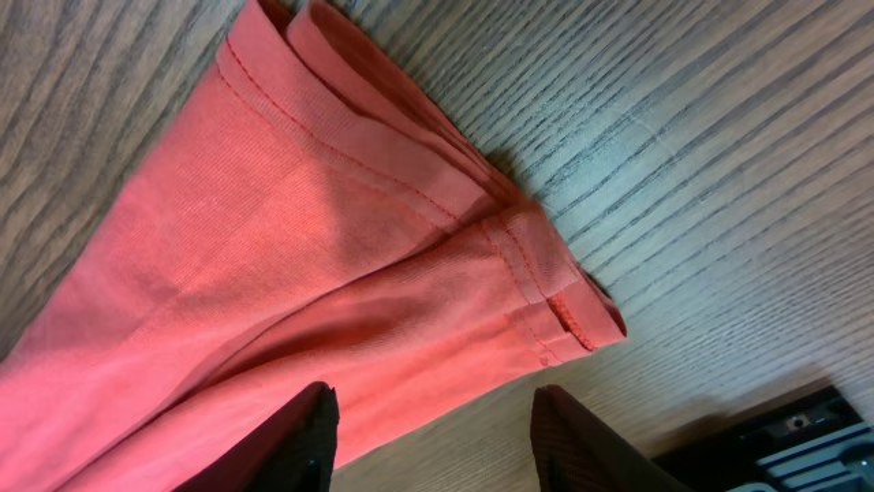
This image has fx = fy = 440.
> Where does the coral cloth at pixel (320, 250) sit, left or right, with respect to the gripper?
left
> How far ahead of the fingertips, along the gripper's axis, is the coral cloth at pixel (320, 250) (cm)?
6.2cm
